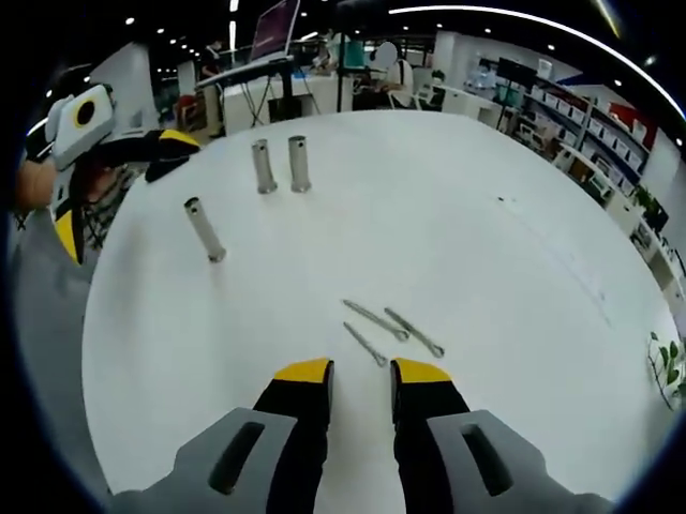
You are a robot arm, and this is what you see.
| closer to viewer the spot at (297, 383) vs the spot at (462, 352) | The spot at (297, 383) |
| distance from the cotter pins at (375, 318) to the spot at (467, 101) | 342.7 cm |
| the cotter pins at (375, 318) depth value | 15.3 cm |
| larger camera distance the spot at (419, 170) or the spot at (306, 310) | The spot at (419, 170) |
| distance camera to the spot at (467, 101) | 225.1 cm |
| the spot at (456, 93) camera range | 228.3 cm |
